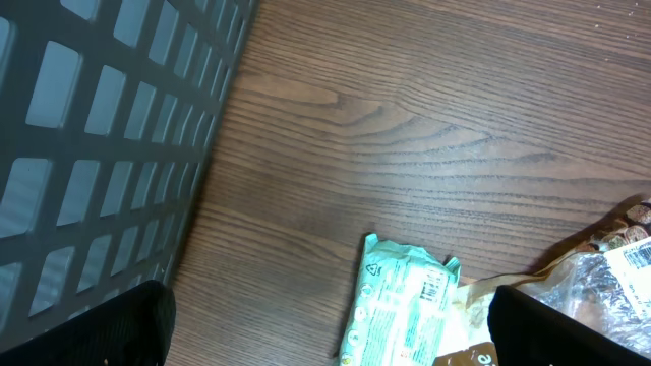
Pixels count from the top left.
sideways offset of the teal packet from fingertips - 6 cm right
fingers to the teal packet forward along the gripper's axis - 13 cm
